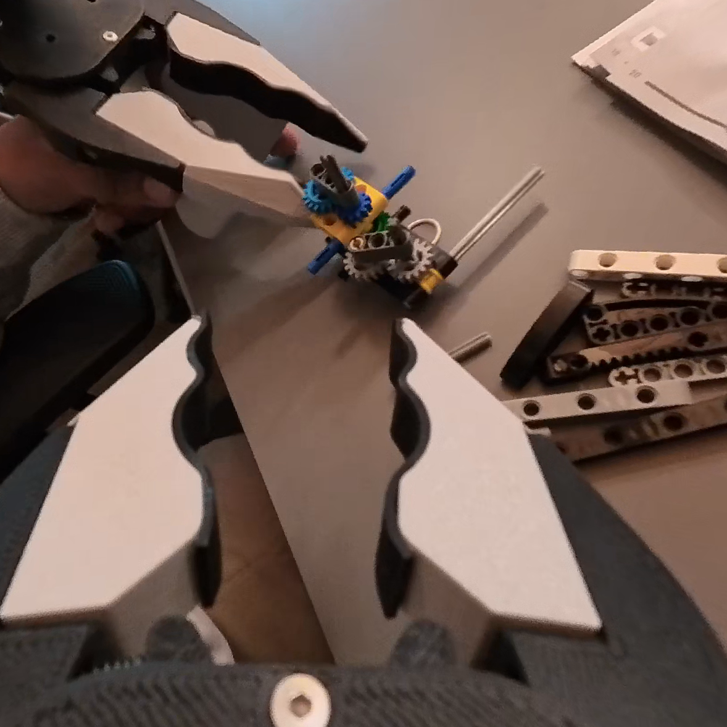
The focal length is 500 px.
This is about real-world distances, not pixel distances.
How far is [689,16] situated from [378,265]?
0.152 m

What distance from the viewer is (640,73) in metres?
0.204

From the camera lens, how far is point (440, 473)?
0.276 ft

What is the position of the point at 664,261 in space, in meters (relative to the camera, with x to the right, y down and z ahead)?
(0.097, -0.034, 0.179)

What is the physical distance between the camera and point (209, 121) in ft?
0.775

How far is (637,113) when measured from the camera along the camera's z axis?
0.678 ft

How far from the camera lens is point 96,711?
0.046m

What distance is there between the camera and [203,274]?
255mm

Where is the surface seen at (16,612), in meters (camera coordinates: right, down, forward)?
(-0.043, 0.031, 0.057)

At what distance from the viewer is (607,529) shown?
78 mm

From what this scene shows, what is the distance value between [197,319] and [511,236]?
13.4 centimetres

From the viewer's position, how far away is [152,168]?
0.606 feet

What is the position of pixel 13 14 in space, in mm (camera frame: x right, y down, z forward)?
(-139, -138, 180)

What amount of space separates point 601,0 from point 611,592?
10.11 inches

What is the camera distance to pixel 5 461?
275mm

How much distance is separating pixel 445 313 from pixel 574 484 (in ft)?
0.407
